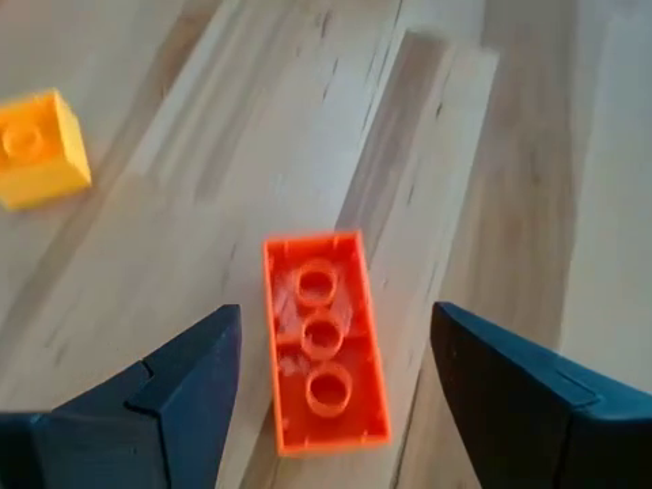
> Now determine: pixel (501,405) or pixel (116,288), which is farther from the camera?
pixel (116,288)
> i need the depth for pixel (143,197)
around 6.4 inches
> how much further is pixel (166,174) than pixel (364,368) from the cam
around 1.3 inches
> What distance is pixel (321,27) from the camera at?
around 8.1 inches
> How far is pixel (57,68) from where the picture was taken?
around 7.3 inches
